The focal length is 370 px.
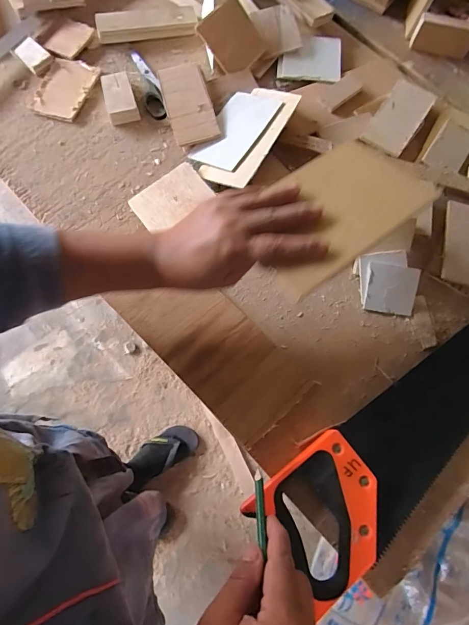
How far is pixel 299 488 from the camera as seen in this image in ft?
1.196

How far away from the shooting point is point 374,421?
0.386 m

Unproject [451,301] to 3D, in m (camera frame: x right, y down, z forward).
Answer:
(0.254, -0.013, 0.435)

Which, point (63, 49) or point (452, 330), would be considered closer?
point (452, 330)

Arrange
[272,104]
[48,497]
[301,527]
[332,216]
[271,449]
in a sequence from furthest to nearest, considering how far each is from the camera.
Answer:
[301,527]
[272,104]
[271,449]
[332,216]
[48,497]

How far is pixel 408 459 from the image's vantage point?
1.221 ft

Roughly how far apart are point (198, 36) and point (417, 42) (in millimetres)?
315

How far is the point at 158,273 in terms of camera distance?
0.342 metres

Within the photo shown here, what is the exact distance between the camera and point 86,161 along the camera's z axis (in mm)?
478

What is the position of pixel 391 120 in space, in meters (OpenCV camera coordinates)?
(0.206, -0.253, 0.489)

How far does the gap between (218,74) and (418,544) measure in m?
0.616

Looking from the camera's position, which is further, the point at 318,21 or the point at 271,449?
the point at 318,21

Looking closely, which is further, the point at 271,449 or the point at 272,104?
the point at 272,104

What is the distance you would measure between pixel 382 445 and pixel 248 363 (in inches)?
6.27

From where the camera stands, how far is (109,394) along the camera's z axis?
1158 millimetres

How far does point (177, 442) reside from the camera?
109.4 centimetres

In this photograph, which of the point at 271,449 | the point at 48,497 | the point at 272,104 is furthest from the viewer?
the point at 272,104

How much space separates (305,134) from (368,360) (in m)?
0.295

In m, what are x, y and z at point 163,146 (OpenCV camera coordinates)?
(-0.093, -0.219, 0.488)

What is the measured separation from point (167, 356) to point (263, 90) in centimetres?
37.5

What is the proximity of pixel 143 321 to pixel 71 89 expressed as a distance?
0.345m

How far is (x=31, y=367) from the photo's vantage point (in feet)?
3.814

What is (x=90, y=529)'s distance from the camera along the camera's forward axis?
0.947 feet
